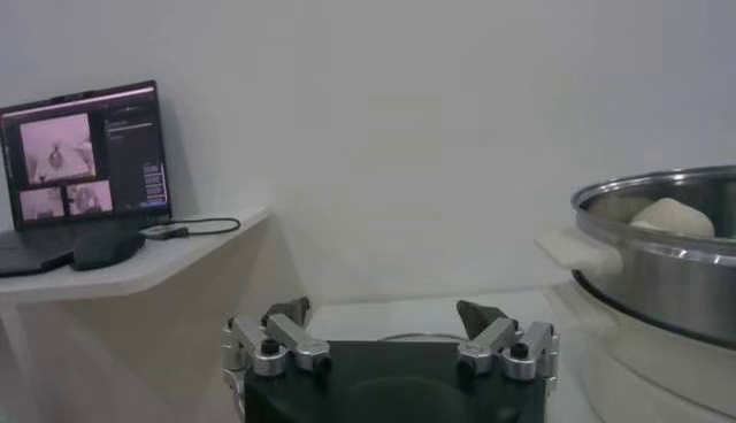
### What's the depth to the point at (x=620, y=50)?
Approx. 58.7 centimetres

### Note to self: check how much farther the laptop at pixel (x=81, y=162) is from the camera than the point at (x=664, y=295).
Approx. 44.9 centimetres

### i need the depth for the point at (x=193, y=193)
Approx. 74.8 centimetres

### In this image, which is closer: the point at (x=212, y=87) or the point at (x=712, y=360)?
The point at (x=712, y=360)

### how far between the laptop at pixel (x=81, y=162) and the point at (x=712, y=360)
Approx. 93.8 centimetres

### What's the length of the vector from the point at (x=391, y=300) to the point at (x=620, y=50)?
Approx. 56.6 centimetres

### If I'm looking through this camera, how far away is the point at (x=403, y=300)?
Approx. 71.6 centimetres

